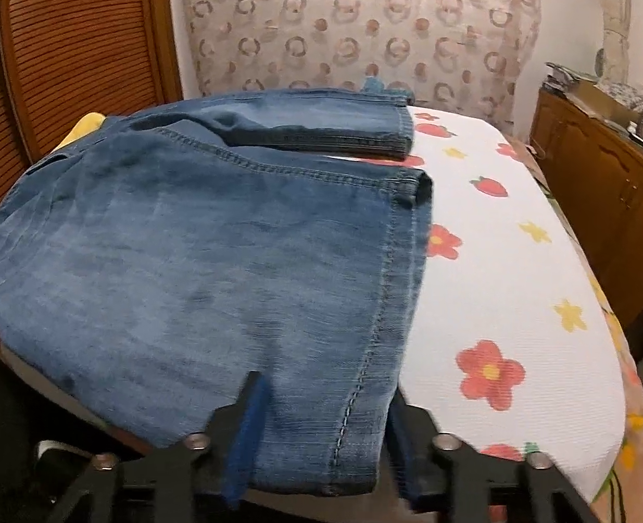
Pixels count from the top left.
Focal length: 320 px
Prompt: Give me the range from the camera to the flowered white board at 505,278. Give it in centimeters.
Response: The depth is 17.6 cm.

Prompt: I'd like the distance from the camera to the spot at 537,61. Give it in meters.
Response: 1.437 m.

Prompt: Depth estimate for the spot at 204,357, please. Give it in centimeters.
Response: The spot at 204,357 sits about 12.8 cm away.

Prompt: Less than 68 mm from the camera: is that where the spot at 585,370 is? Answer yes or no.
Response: No.

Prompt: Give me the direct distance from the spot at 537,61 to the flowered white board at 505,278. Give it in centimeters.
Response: About 219.9 cm apart.

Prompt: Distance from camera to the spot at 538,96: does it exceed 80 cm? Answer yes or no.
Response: Yes.

